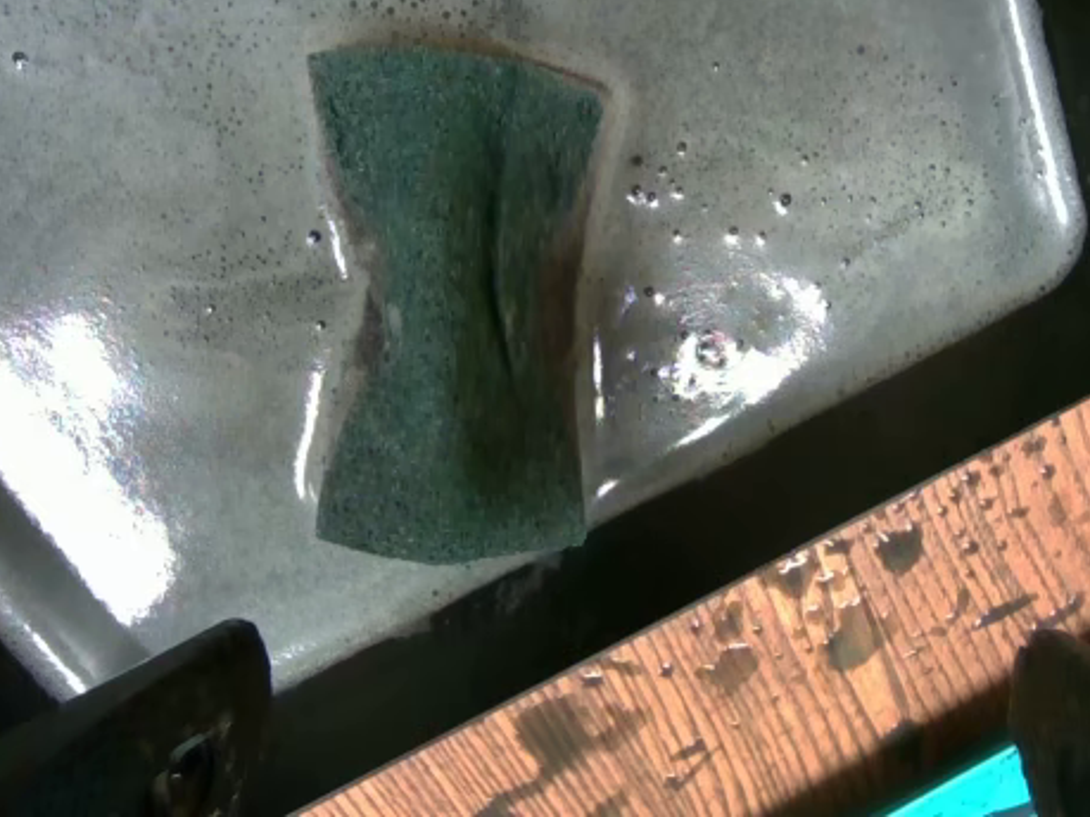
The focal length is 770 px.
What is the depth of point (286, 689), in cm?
17.2
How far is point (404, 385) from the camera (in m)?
0.137
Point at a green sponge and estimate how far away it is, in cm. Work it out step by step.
Position in the image: (457, 295)
Opposite edges: (455, 47), (463, 560)
Apparent size = sqrt((463 - 455)^2 + (560 - 47)^2) = 513 px
Physical size: about 9.0 cm
Distance from the camera = focal length * physical size / apparent size = 770 * 9.0 / 513 = 13.5 cm
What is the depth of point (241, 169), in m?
0.145
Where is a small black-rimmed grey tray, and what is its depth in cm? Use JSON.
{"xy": [877, 105], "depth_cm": 16.5}
